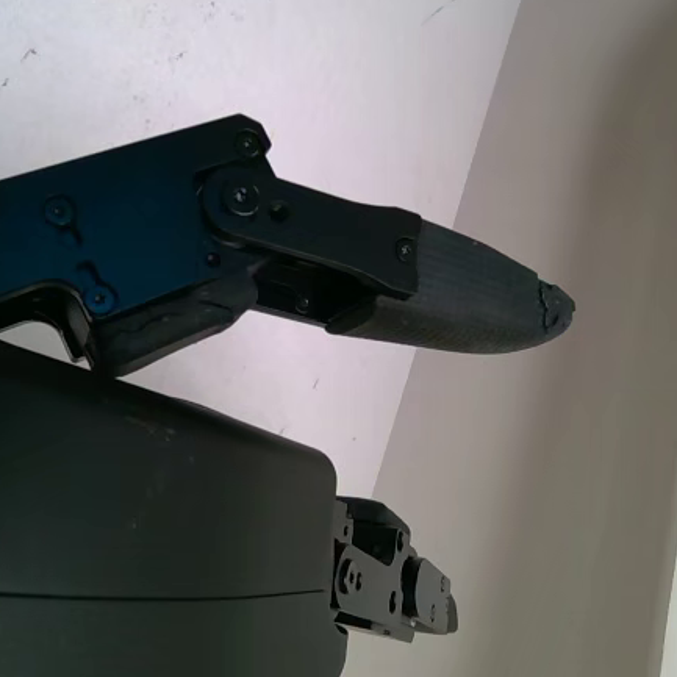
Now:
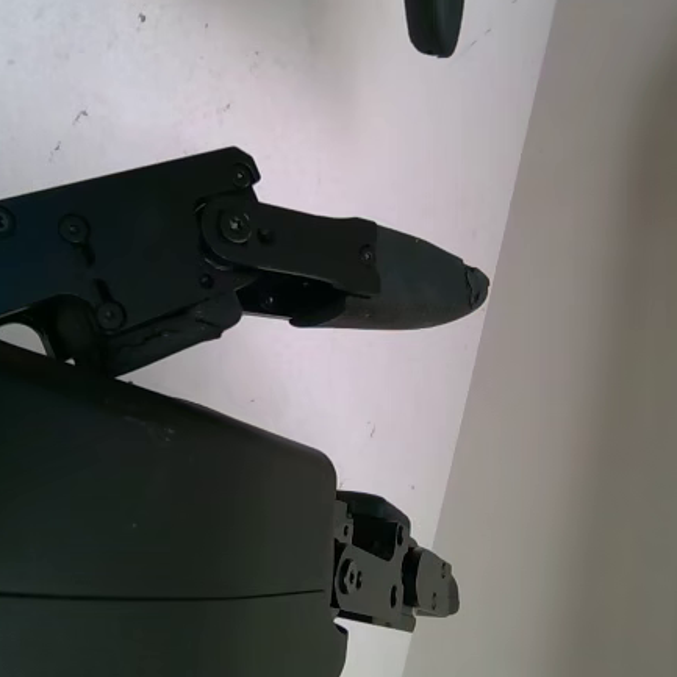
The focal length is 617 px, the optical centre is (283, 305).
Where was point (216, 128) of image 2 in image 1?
[169, 76]
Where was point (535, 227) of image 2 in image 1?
[493, 197]
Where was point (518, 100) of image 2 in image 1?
[484, 71]
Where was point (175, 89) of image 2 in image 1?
[127, 34]
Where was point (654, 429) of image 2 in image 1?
[590, 394]
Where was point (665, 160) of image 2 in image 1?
[620, 137]
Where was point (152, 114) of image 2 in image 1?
[103, 58]
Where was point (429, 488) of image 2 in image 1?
[375, 443]
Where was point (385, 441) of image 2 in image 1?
[332, 394]
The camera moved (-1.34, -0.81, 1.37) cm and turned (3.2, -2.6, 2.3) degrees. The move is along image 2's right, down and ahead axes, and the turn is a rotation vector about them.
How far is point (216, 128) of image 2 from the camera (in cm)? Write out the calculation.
Same point in image 1: (169, 76)
Lens distortion: small
Without the rotation = (169, 76) rotated by (-3.2, 2.6, -2.3) degrees = (191, 120)
Parallax in x = 191 - 216 = -25 px
Pixels from centre = 191 - 283 = -92 px
Depth = (focal length · move right - pixels from centre · move ahead) / parallax = (617 · (-1.34) - (-92) · 1.37) / (-25) = (-826.78 - (-126.04)) / (-25) = -700.74 / (-25) = 28.0 cm
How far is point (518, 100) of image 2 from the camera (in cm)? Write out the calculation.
Same point in image 1: (484, 71)
Lens distortion: small
Without the rotation = (484, 71) rotated by (-3.2, 2.6, -2.3) degrees = (502, 98)
Parallax in x = 502 - 518 = -16 px
Pixels from centre = 502 - 283 = 219 px
Depth = (focal length · move right - pixels from centre · move ahead) / parallax = (617 · (-1.34) - 219 · 1.37) / (-16) = (-826.78 - 300.03) / (-16) = -1126.81 / (-16) = 70.4 cm
